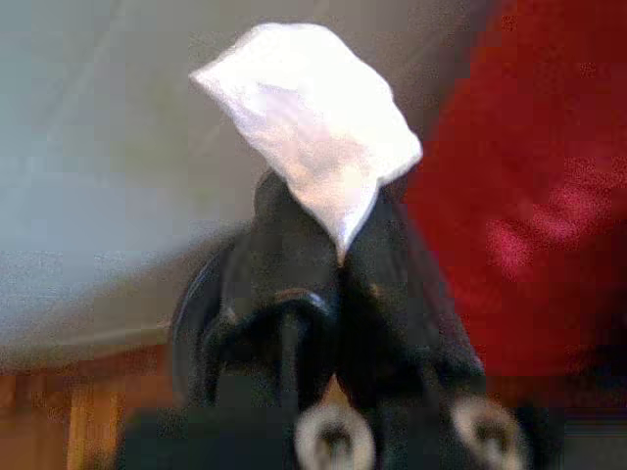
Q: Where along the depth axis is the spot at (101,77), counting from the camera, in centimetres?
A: 27.2 cm
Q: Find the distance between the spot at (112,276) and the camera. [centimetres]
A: 47.3 cm
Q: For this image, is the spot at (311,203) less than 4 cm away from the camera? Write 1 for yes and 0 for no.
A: 0
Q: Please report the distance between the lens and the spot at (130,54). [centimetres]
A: 26.3 cm
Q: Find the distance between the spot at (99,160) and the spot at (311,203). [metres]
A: 0.323 m
